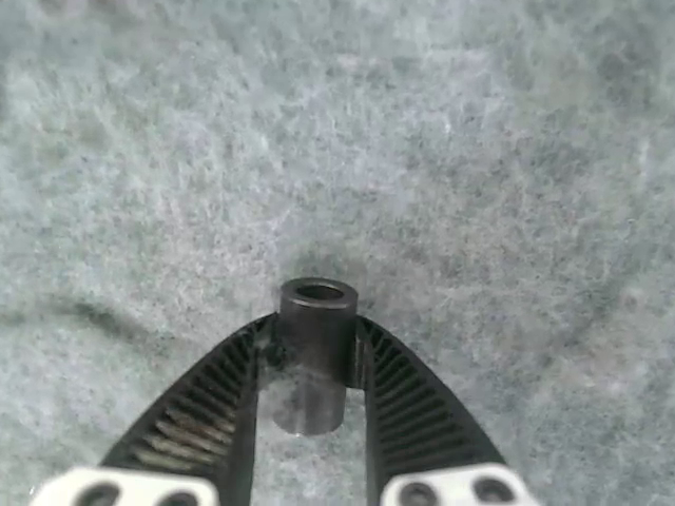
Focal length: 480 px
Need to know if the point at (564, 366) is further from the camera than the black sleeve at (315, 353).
yes
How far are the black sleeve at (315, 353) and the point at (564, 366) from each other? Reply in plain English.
The straight-line distance between the black sleeve at (315, 353) and the point at (564, 366) is 7 cm.
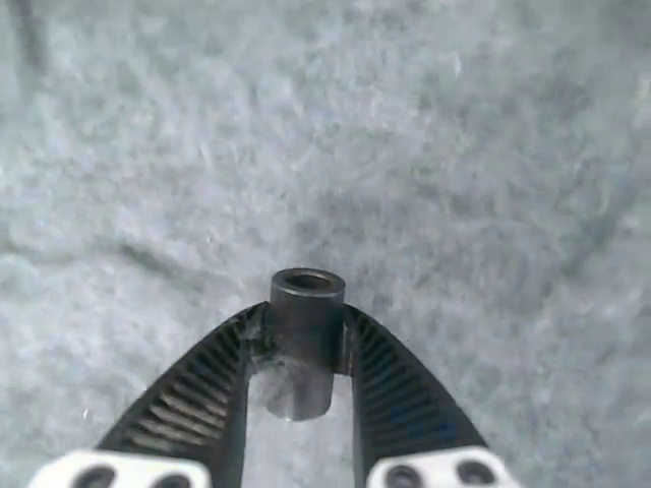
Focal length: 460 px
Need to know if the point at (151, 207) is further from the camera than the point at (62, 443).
no
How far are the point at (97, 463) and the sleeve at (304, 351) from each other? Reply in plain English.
The straight-line distance between the point at (97, 463) and the sleeve at (304, 351) is 5 cm.
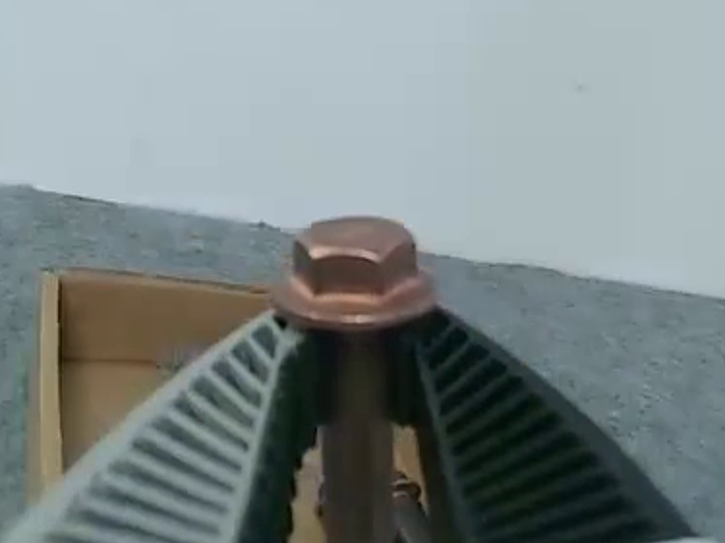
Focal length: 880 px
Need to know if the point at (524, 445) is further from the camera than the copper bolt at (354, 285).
no
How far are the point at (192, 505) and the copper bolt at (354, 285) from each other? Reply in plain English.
The straight-line distance between the point at (192, 505) and the copper bolt at (354, 285) is 4 cm.
